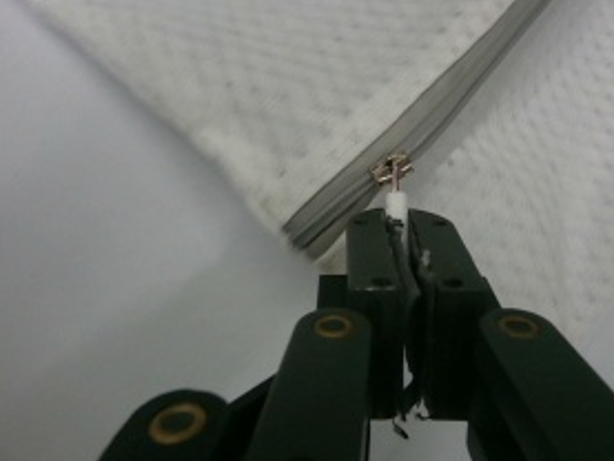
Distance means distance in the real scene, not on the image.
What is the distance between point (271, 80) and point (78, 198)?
6.4 centimetres

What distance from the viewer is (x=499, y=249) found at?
135 mm

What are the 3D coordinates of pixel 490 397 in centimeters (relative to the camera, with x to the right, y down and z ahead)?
(2.7, 2.4, 6.7)

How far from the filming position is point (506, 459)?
0.06 meters

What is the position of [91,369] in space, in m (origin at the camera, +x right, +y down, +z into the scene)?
(-0.053, 0.034, 0.126)

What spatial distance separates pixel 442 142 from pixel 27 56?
0.13 m

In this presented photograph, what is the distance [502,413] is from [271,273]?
0.266 feet

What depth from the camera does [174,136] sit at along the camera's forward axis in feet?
0.47

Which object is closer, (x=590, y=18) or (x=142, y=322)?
(x=142, y=322)

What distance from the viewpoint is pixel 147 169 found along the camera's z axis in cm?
14.0

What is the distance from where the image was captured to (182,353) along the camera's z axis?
127 mm

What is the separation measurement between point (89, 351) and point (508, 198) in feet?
0.40

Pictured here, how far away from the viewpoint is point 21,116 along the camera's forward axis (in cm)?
14.4

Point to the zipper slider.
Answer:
(393, 171)

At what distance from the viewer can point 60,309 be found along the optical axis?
13.0cm

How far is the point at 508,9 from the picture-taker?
154mm
